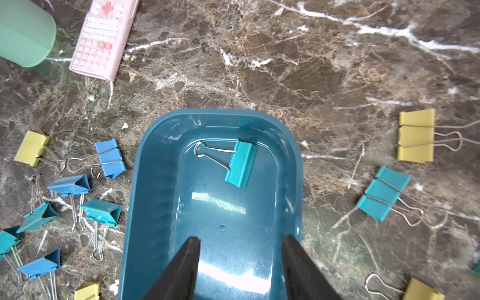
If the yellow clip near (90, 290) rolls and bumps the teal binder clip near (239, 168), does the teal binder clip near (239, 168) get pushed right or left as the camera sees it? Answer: right
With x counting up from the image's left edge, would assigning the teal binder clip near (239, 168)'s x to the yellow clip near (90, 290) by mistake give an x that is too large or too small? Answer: too large
